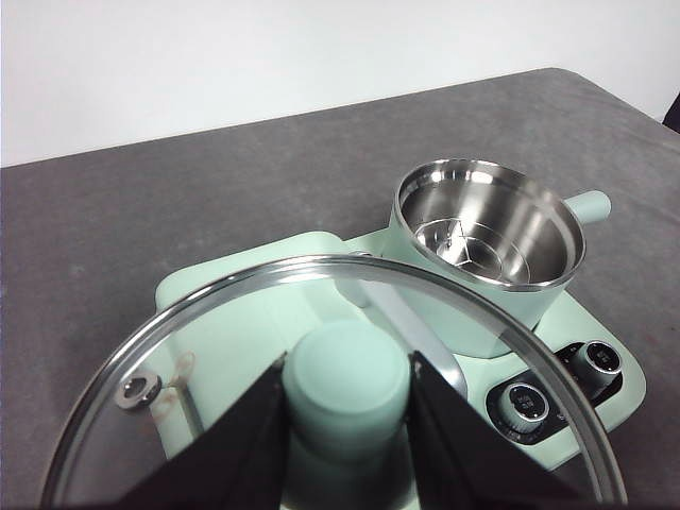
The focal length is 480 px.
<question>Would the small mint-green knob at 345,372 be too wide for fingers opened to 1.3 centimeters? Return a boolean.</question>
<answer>True</answer>
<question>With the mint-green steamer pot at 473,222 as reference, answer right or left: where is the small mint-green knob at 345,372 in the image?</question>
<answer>Left.</answer>
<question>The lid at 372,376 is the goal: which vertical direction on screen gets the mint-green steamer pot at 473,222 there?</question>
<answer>Down.</answer>
